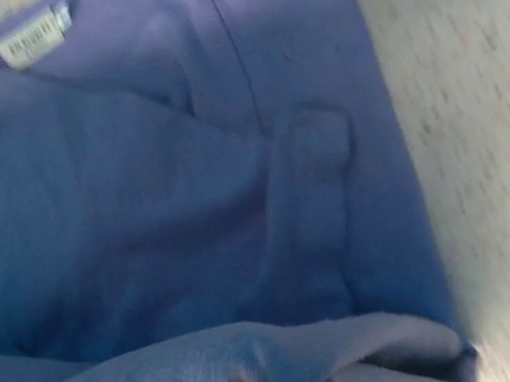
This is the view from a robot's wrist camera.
### Depth estimate for the cloth located at 186,197, please.
a. 704 mm
b. 438 mm
c. 170 mm
d. 273 mm
d.

### In this picture, how far from the camera is the white sewn-in label located at 28,43?
a. 137 mm
b. 293 mm
c. 630 mm
b.

### How wide does the white sewn-in label located at 28,43 measure?
a. 108 mm
b. 62 mm
c. 36 mm
d. 21 mm
d.

